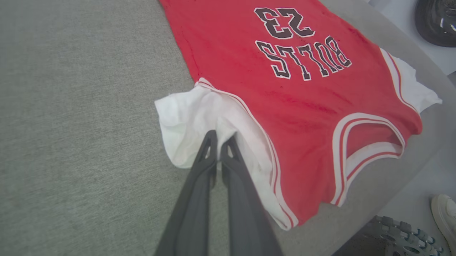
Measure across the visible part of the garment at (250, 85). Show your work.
True size ≈ 29.3 cm
Endpoints: (172, 30), (364, 166)
Size in the image = sqrt((364 - 172)^2 + (166 - 30)^2) = 235 px
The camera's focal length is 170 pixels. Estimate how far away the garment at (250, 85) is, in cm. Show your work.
Distance = focal length * true size / size in the image = 170 * 29.3 / 235 = 21.2 cm
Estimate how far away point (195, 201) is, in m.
0.063
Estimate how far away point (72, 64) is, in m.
0.172
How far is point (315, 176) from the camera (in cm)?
17.5
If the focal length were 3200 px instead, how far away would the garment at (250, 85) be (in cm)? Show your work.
Distance = focal length * true size / size in the image = 3200 * 29.3 / 235 = 399.0 cm
